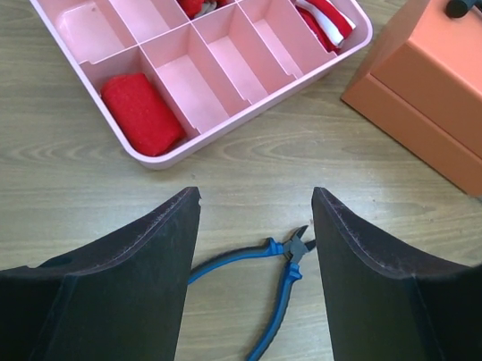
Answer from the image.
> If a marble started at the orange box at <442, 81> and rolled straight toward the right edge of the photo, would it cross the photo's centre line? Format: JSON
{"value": "no"}
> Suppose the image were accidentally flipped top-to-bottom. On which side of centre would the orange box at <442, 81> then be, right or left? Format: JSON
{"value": "right"}
